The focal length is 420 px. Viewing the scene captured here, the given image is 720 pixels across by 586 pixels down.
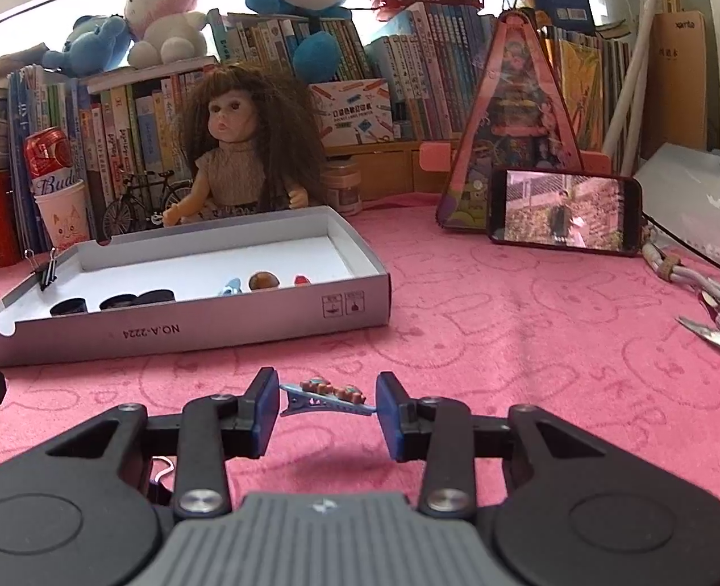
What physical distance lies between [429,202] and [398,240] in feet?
0.583

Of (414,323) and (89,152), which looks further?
(89,152)

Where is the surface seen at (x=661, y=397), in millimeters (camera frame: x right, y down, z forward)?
(159, 56, 177)

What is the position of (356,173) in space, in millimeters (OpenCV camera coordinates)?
(-4, -161, 555)

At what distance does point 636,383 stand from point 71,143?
722 mm

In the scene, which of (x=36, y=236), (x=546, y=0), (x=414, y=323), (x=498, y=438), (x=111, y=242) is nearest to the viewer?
(x=498, y=438)

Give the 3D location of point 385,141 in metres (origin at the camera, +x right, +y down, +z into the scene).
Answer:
(0.040, -0.224, 0.601)

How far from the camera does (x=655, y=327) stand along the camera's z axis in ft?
0.789

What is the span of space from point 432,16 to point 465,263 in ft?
1.490

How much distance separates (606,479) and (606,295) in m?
0.281

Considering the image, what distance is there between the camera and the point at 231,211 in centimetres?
51.5

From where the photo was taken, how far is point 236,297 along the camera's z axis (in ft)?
0.797

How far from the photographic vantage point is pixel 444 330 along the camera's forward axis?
26.6cm

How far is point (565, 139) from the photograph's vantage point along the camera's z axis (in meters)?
0.391

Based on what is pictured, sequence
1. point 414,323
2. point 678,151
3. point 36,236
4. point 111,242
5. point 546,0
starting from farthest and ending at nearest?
point 546,0 → point 36,236 → point 678,151 → point 111,242 → point 414,323

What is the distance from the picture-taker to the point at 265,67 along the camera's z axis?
0.455m

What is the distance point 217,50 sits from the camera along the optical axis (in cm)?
55.1

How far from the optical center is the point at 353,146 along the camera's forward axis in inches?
23.21

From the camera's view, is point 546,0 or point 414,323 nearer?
point 414,323

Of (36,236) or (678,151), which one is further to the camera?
(36,236)

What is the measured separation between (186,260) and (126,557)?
416mm

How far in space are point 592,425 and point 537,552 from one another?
0.154 m

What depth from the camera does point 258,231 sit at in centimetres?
45.3
